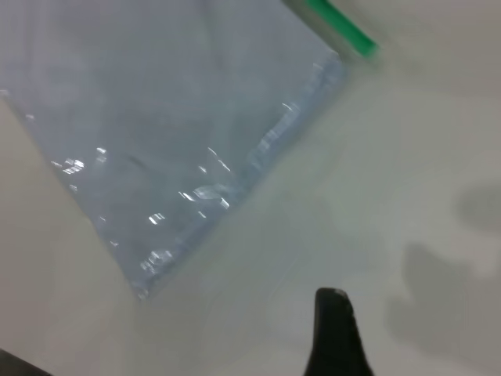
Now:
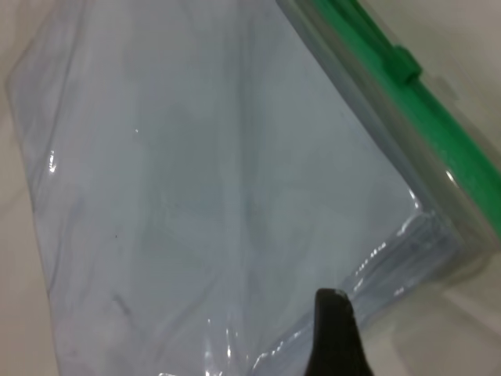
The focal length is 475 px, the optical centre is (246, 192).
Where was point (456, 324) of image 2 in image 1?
[340, 117]
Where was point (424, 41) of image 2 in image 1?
out of view
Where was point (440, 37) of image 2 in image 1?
out of view
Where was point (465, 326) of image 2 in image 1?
[344, 117]
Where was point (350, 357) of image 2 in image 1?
on the gripper
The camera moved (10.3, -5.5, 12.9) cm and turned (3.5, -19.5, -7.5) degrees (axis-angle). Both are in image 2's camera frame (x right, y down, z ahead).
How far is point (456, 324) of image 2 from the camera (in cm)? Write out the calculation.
Match in image 1: (340, 117)
Lens distortion: small
With the camera's turn undone = (340, 117) rotated by (-3.5, 19.5, 7.5) degrees = (535, 164)
Disparity in y = 164 − 324 = -160 px
Pixels from centre = 164 − 192 = -28 px
Depth = (focal length × move down − pixels from centre × move ahead) ÷ disparity = (475 × (-5.5) − (-28) × 12.9) ÷ (-160) = (-2612.5 − (-361.2)) ÷ (-160) = -2251.3 ÷ (-160) = 14.1 cm
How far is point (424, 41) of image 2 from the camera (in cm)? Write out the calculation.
Match in image 1: out of view, so can't triangulate
Depth ≈ 15.9 cm
